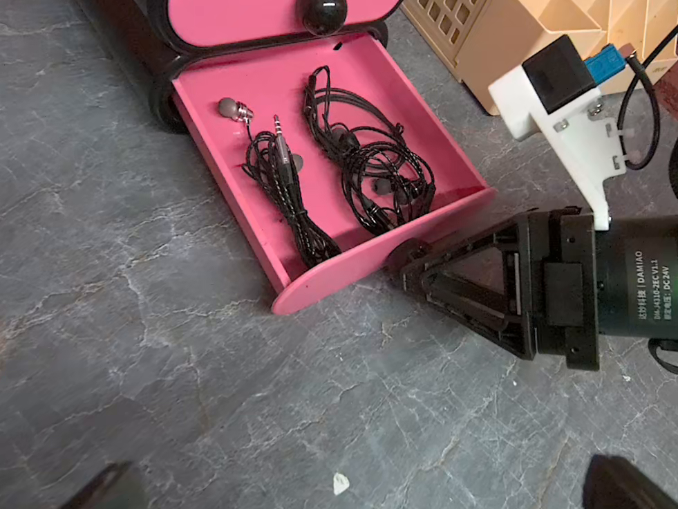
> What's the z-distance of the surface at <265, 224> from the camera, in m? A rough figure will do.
About 0.28 metres
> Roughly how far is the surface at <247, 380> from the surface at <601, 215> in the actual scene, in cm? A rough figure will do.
About 19 centimetres
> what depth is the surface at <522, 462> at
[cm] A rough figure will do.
About 27 centimetres
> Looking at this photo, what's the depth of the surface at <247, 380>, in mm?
About 247 millimetres
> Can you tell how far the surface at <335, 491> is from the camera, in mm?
About 232 millimetres
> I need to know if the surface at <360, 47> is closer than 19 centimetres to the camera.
Nope
